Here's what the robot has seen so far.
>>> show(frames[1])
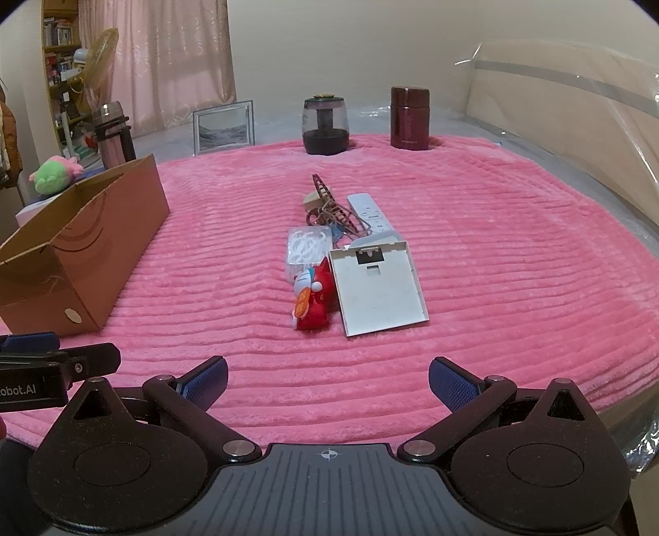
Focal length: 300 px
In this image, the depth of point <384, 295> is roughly 30 centimetres.
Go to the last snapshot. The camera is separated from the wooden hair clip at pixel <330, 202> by 45 centimetres.
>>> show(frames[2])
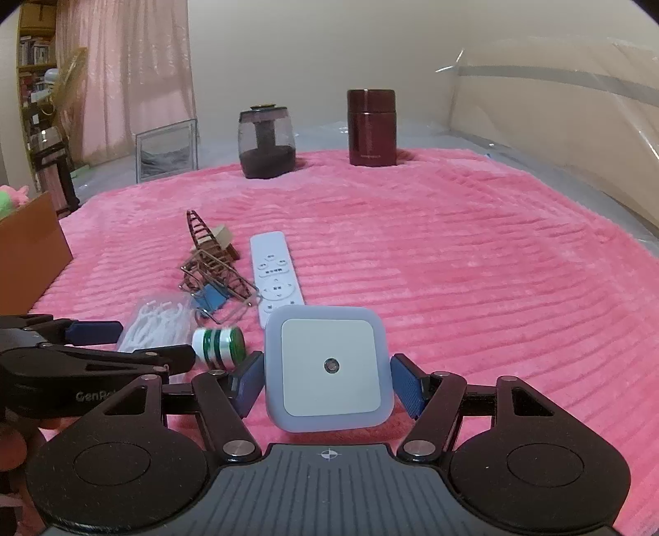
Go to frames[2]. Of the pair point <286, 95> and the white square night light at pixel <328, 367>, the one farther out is point <286, 95>.
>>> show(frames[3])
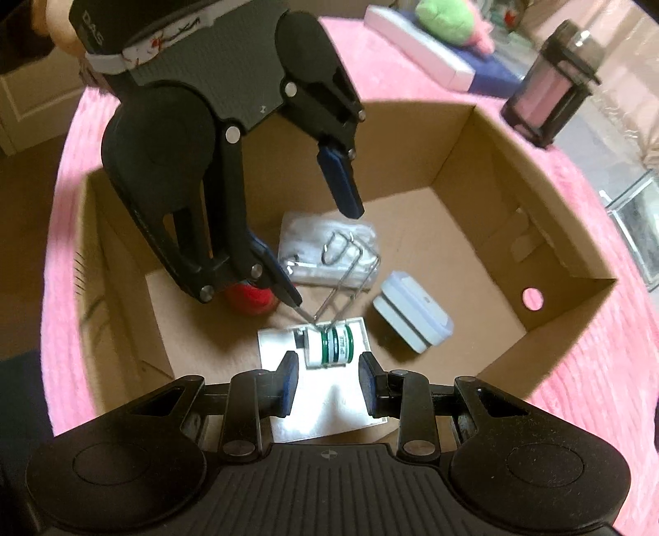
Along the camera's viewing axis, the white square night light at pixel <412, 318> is 19 centimetres out.
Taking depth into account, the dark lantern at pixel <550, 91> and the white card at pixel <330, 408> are 62 centimetres apart.
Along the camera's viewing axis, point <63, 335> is 18 centimetres out.
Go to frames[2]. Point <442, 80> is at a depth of 119 centimetres.
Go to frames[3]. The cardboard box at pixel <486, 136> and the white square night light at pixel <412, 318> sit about 19 centimetres from each other.
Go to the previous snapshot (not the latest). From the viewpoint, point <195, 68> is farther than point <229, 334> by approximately 85 centimetres.
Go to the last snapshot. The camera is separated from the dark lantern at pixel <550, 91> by 36 centimetres.
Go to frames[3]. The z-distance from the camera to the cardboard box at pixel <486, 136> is 23 centimetres.
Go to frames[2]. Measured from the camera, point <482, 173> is 57 centimetres away.
